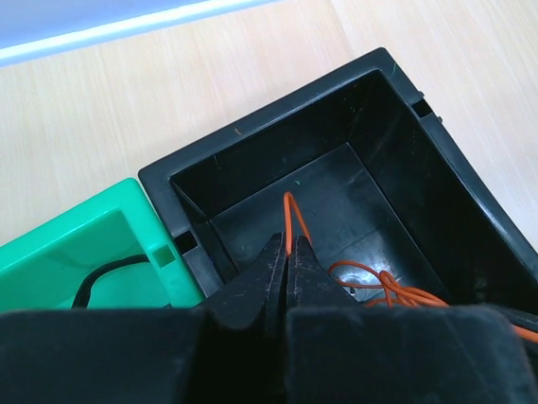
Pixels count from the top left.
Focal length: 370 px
I need to know whether the green box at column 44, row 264 is less than 0.06 meters from the hand's fingertips.
No
Say whether the arm needs to shift left or right to align with the black bin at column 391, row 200.
Right
how far away is the black bin from the camera in this shot
0.219 meters
